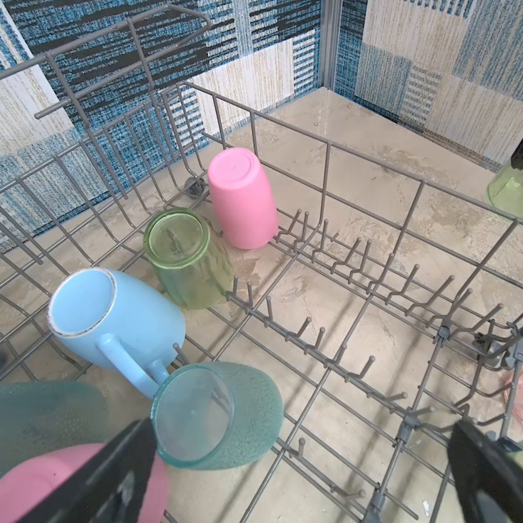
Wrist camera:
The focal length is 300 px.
fingertip proximity the dish rack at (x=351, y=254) or the light-blue mug:
the light-blue mug
the pink cup at (x=242, y=201) forward separation from the fingertips along the gripper's pointing direction:
27.0 cm
hand lateral shift for the teal cup at (x=218, y=405):
left 4.9 cm
lateral move to align with the pink cup at (x=242, y=201):
left 5.9 cm
